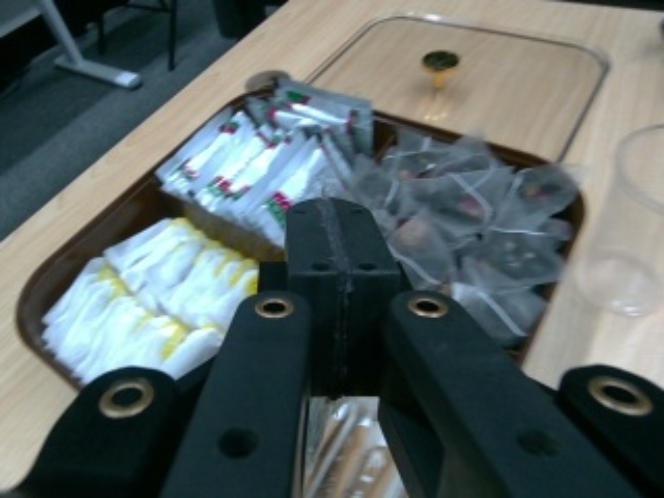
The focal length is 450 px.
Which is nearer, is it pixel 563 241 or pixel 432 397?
pixel 432 397

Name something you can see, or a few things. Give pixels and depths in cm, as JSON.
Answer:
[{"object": "dark compartmented tea-bag tray", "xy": [67, 272], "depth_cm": 27.0}]

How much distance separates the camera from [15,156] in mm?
1525

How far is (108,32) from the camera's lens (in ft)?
6.760

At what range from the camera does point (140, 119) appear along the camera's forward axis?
1597mm

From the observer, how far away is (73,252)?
10.63 inches

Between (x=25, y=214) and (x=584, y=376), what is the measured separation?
1.617 metres

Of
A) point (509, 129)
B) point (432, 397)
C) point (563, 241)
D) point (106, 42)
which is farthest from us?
point (106, 42)

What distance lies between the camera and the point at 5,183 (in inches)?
56.51

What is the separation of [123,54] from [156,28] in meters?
0.241

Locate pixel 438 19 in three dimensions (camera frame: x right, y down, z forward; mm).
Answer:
(120, -260, 519)

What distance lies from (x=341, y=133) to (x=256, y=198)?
0.245 feet

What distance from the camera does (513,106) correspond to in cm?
41.1

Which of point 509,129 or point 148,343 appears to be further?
point 509,129

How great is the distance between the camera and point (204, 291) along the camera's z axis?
0.883 ft

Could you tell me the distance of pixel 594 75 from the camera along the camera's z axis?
43.1 centimetres

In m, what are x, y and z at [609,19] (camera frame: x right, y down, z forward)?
(0.284, -0.236, 0.486)

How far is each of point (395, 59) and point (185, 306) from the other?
35.1 centimetres
